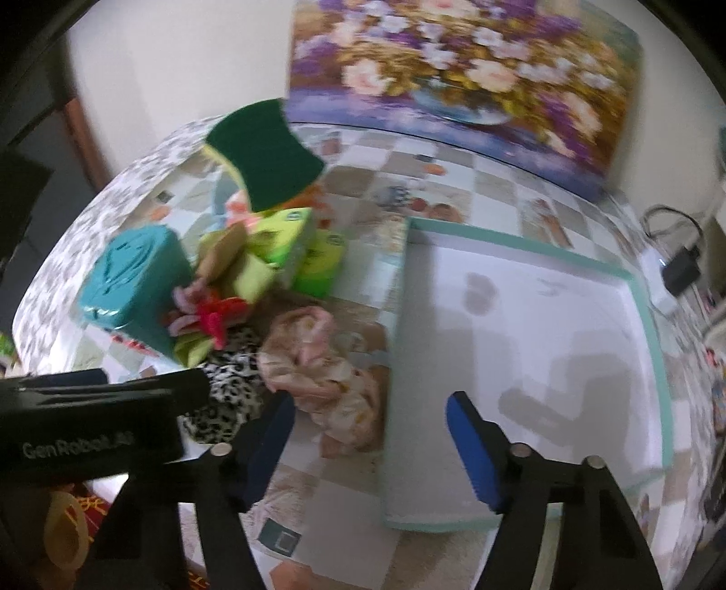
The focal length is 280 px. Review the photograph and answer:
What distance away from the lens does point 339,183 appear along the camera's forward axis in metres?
0.302

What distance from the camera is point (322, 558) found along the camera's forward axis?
123mm

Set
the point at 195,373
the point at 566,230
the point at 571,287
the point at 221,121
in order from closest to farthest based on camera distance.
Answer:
the point at 195,373 < the point at 221,121 < the point at 571,287 < the point at 566,230

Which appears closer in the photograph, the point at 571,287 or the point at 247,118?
the point at 247,118

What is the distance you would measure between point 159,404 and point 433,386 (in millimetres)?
161

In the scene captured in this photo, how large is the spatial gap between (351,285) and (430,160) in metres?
0.243

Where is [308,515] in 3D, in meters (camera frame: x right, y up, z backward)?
(-0.037, -0.121, -0.139)

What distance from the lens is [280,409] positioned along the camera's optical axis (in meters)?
0.098

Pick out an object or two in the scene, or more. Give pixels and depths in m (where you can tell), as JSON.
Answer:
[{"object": "pink scrunchie", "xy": [318, 368], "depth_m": 0.168}, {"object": "teal-rimmed tray", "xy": [645, 309]}, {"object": "bench", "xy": [454, 191], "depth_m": 0.299}, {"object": "leopard-print scrunchie", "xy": [236, 386], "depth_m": 0.143}]

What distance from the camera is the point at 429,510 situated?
0.142 metres

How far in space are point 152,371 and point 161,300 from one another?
0.087m

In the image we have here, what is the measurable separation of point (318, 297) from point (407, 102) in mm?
376

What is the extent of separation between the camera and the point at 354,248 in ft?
0.817

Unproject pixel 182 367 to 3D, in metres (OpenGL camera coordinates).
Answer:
(-0.148, -0.038, -0.185)

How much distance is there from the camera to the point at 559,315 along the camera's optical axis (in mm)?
214

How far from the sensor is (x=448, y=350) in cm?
19.7

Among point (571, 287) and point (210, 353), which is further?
point (571, 287)

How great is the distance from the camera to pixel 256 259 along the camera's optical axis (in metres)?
0.160
